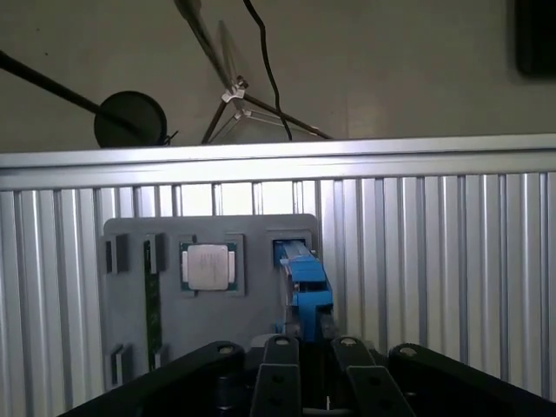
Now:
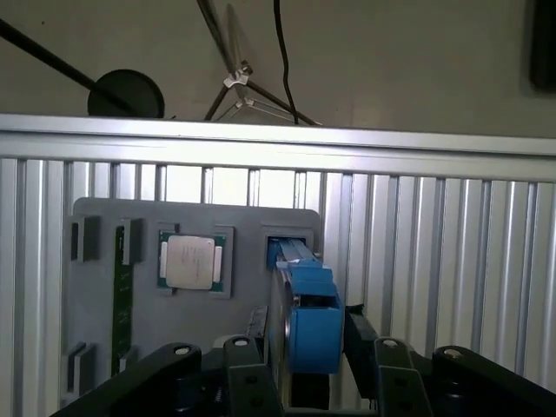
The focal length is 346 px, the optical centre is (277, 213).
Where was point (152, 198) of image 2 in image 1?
[170, 214]
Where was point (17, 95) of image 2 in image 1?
[28, 123]
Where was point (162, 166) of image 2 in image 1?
[177, 186]
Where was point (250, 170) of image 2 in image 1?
[253, 183]
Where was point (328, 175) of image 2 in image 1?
[321, 182]
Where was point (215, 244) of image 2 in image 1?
[228, 250]
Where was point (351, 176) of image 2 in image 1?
[341, 182]
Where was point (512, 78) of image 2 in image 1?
[499, 68]
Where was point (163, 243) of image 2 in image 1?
[184, 253]
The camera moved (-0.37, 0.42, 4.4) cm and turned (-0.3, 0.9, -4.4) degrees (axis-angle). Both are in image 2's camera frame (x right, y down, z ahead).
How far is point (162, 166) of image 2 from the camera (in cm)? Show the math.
In image 1: (177, 186)
Lens distortion: small
Without the rotation = (177, 186) rotated by (0.3, -0.9, 4.4) degrees = (173, 176)
Disparity in x = 173 − 162 = 11 px
Pixels from centre = 173 − 277 = -104 px
Depth = (focal length × move right − pixels from centre × move ahead) ÷ disparity = (346 × (-0.37) − (-104) × 4.4) ÷ 11 = (-128.02 − (-457.6)) ÷ 11 = 329.58 ÷ 11 = 30.0 cm
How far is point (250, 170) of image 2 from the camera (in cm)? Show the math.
In image 1: (253, 183)
Lens distortion: small
Without the rotation = (253, 183) rotated by (0.3, -0.9, 4.4) degrees = (250, 179)
Disparity in y = 179 − 170 = 9 px, too small to triangulate
Estimated depth ≈ 29.7 cm
